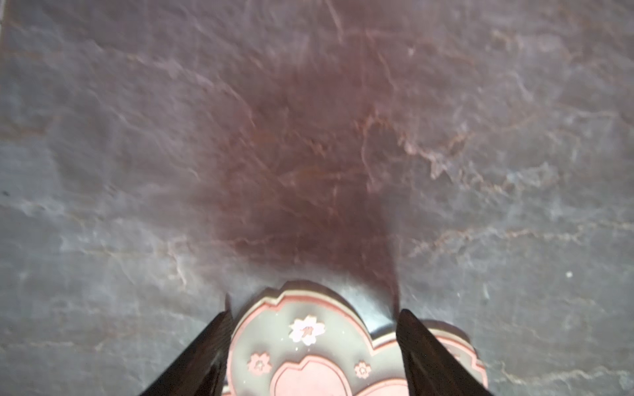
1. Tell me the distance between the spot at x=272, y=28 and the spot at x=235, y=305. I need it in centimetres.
10.2 centimetres
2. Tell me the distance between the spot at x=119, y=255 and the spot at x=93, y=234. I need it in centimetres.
1.2 centimetres
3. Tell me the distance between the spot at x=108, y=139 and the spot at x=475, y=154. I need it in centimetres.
14.0 centimetres
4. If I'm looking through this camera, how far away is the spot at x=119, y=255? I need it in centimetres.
9.0 centimetres
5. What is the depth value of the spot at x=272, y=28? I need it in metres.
0.077 metres
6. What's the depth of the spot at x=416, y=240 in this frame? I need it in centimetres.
9.3 centimetres
